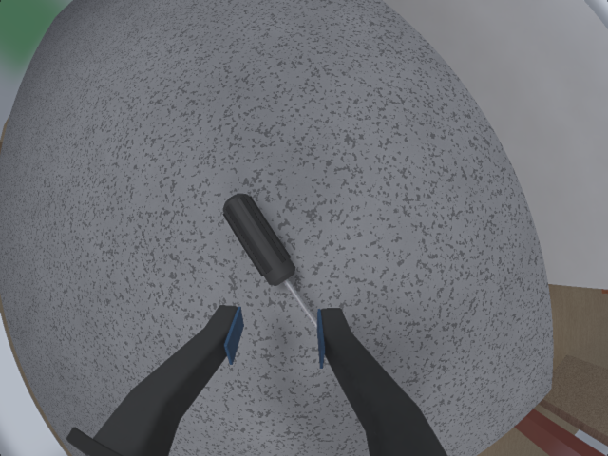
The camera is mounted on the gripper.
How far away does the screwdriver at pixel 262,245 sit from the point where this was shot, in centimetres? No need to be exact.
I'd say 14cm.
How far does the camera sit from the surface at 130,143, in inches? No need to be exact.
I'd say 7in.
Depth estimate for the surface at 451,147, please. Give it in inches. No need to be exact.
It's 7in away.
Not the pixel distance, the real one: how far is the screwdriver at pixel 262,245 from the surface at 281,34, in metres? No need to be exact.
Around 0.21m, point to point.
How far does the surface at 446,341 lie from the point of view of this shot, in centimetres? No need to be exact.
Close to 15cm.
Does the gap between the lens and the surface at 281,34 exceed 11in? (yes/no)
No
